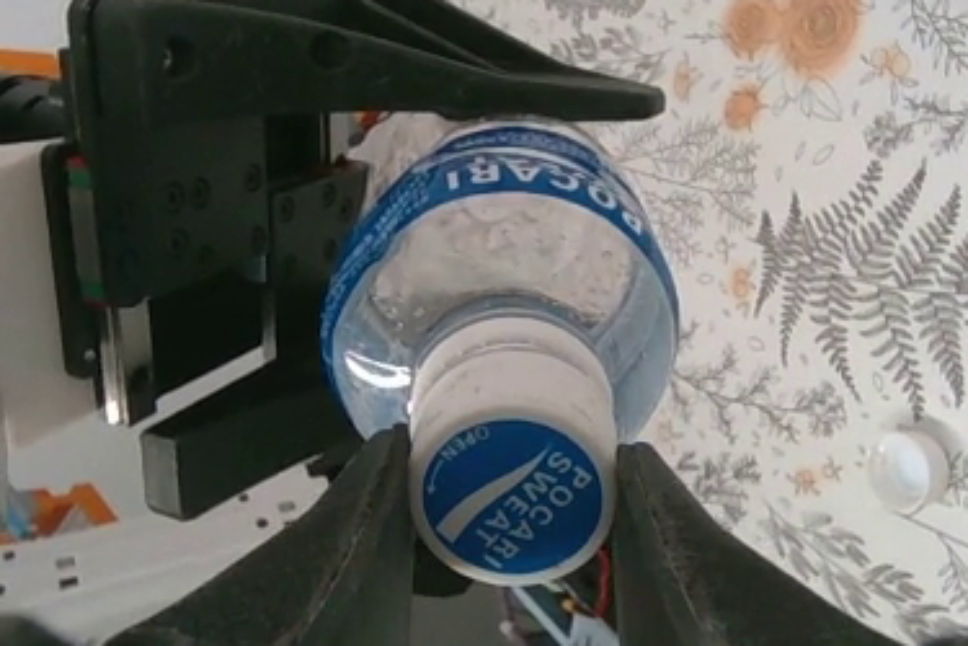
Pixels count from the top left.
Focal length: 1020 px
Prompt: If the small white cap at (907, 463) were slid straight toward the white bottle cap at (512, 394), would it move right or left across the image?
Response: Left

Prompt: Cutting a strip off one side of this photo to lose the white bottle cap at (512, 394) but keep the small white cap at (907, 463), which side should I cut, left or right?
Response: Left

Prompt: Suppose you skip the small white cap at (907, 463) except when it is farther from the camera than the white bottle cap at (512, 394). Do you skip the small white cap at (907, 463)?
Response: No

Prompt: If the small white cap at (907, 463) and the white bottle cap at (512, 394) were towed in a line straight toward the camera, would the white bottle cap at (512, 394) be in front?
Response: Yes

